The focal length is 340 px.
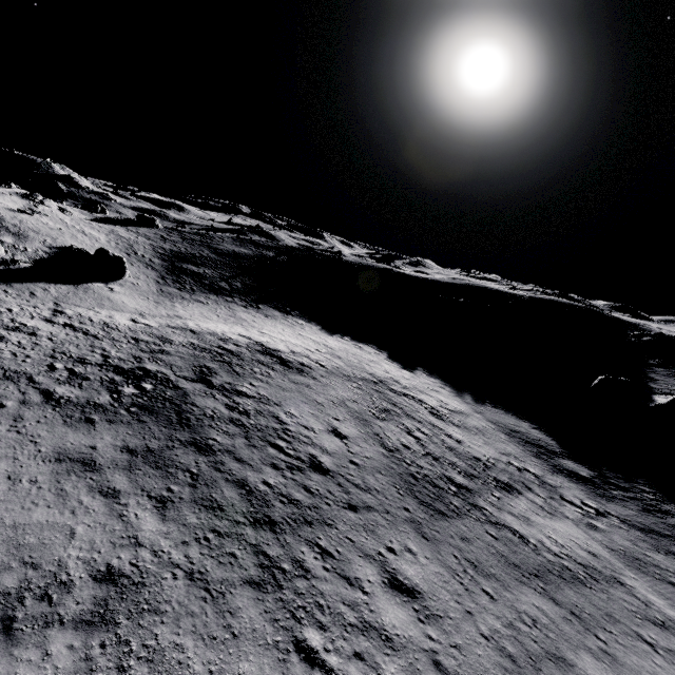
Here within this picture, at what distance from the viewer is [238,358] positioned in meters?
23.6

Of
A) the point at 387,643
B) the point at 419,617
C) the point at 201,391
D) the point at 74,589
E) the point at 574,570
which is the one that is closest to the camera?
the point at 74,589

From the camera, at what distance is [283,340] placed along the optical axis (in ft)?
98.2

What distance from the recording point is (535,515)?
16.4 meters

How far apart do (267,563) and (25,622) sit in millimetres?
5722

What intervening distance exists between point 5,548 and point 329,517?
9.44m

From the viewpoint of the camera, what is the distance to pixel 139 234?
49.1 m

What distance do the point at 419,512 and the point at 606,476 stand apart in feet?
49.7

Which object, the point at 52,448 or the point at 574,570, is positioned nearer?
the point at 52,448

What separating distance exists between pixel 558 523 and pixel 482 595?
748cm

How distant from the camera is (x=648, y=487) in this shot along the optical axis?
2045 centimetres

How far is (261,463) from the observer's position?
14.5m

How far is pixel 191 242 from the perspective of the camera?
54000 millimetres

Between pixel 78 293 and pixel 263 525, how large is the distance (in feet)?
87.5

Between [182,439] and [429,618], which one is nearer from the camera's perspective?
[429,618]

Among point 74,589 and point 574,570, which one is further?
point 574,570

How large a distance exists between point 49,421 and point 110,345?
8.13 metres

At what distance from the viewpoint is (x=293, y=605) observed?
31.6 feet

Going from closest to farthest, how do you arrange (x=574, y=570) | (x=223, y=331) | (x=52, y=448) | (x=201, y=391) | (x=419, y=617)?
(x=419, y=617) < (x=52, y=448) < (x=574, y=570) < (x=201, y=391) < (x=223, y=331)

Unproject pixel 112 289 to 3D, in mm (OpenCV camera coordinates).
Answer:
(-20547, -4379, 30797)

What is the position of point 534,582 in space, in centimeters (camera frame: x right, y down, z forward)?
(732, 913, 1256)

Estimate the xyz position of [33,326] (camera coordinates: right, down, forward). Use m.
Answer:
(-18.79, -0.68, 20.84)

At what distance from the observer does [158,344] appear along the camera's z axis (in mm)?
22812
